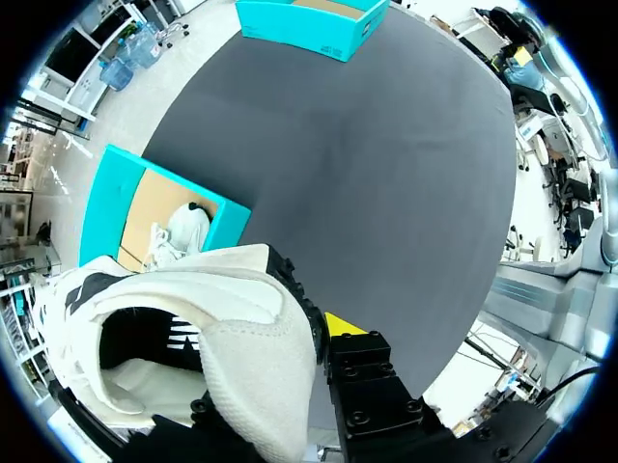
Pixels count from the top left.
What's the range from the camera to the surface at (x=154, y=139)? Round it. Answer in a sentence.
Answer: It's roughly 34 centimetres from the lens.
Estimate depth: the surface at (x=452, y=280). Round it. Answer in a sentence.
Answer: I'd estimate 39 centimetres.
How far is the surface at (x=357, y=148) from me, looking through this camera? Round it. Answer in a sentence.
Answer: It's roughly 36 centimetres from the lens.
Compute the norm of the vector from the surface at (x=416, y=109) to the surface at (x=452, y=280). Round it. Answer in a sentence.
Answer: It comes to 42 centimetres.
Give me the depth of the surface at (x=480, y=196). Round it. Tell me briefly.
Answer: About 38 centimetres.
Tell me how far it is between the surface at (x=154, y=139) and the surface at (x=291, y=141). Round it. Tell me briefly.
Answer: Around 33 centimetres.
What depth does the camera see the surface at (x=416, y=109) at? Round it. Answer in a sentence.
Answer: The surface at (x=416, y=109) sits about 36 centimetres away.
